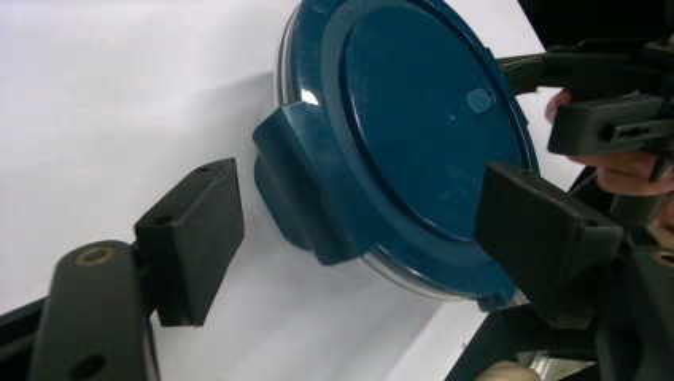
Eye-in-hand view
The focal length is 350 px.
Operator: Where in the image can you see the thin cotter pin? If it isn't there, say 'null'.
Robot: null
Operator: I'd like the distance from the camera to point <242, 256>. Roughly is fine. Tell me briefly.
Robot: About 15cm from the camera.
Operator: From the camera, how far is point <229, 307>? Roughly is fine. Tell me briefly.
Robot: 14cm or so.
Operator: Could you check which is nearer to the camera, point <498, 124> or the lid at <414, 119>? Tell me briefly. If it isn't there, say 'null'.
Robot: The lid at <414, 119> is nearer the lens.
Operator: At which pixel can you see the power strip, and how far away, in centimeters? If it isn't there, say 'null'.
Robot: null
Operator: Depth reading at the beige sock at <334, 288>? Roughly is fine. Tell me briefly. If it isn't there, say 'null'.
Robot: null
